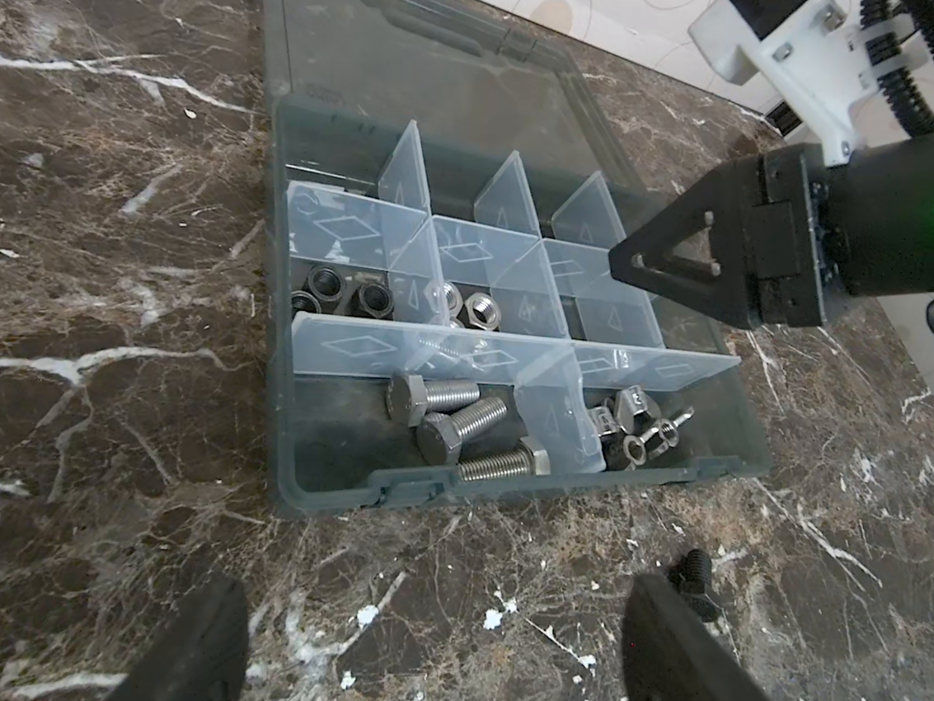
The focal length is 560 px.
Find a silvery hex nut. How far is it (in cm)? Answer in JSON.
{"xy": [479, 304], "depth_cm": 34.4}
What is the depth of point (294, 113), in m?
0.302
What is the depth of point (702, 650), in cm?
7.5
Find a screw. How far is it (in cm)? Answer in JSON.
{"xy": [518, 455], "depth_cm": 28.8}
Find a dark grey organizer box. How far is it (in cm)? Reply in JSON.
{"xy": [381, 54], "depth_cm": 43.0}
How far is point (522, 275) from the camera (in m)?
0.331
